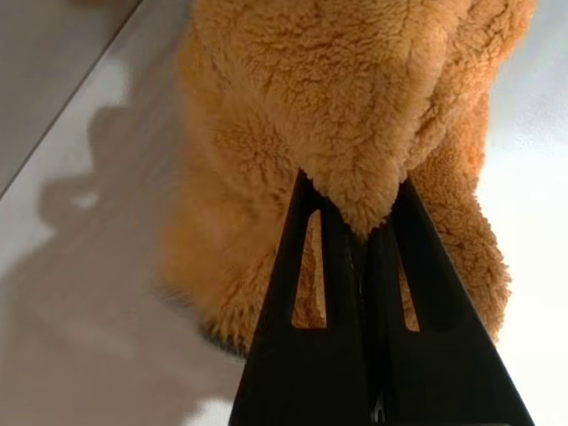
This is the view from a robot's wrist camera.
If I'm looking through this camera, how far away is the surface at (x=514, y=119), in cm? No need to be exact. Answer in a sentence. Measured from the camera, the surface at (x=514, y=119) is 20cm away.
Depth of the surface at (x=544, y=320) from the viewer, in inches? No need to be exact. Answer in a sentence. Measured from the camera, the surface at (x=544, y=320) is 9in away.
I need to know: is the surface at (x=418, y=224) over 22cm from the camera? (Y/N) N
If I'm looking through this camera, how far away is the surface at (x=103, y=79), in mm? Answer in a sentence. The camera sees the surface at (x=103, y=79) at a depth of 222mm.
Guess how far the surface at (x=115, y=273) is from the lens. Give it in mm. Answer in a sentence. The surface at (x=115, y=273) appears at a camera distance of 236mm.
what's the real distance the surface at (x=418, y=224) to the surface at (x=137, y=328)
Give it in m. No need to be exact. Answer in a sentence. As the crow flies, the surface at (x=418, y=224) to the surface at (x=137, y=328) is 0.17m.
